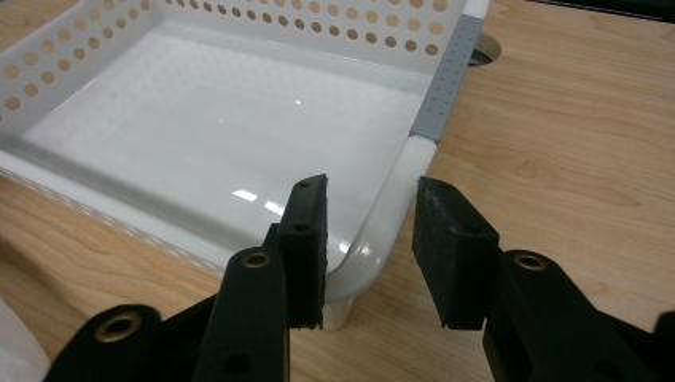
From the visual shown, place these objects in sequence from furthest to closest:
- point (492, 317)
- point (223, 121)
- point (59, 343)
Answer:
point (223, 121) > point (59, 343) > point (492, 317)

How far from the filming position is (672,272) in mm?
168

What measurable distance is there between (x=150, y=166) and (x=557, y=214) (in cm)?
25.1

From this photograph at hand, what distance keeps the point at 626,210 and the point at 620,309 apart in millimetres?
58

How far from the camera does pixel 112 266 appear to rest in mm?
189

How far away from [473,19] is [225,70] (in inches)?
7.41

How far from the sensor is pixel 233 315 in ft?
0.19

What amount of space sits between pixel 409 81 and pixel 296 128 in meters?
0.09

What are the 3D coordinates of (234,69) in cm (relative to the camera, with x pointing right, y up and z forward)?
(-8.2, 9.7, 27.7)

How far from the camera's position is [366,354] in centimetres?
15.7

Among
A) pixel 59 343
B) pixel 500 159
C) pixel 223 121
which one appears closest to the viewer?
pixel 59 343

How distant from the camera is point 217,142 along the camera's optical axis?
23.5cm

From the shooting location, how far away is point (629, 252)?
17.4cm

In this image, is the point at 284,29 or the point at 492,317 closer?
the point at 492,317

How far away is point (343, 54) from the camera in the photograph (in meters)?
0.27

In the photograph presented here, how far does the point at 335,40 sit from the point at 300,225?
0.724ft

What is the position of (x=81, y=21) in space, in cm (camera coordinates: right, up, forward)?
(-19.5, 12.9, 26.3)

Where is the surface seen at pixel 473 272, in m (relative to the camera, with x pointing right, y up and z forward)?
(0.030, -0.018, 0.075)

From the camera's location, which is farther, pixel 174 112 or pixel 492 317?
pixel 174 112

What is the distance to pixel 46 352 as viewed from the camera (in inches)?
6.53

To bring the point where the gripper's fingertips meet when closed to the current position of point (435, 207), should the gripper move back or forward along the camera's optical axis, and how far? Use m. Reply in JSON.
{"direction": "back", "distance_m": 0.027}

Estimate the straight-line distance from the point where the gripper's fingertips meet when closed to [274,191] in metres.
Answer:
0.11

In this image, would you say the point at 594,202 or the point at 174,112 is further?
the point at 174,112

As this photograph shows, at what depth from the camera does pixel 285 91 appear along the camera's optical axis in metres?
0.26

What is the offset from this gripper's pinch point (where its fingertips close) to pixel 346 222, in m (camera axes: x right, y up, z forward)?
(-0.004, -0.011, 0.081)

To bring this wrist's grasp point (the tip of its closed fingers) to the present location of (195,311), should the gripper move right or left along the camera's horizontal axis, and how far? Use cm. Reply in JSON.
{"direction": "left", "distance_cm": 3.7}

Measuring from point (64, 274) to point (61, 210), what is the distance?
0.150 ft
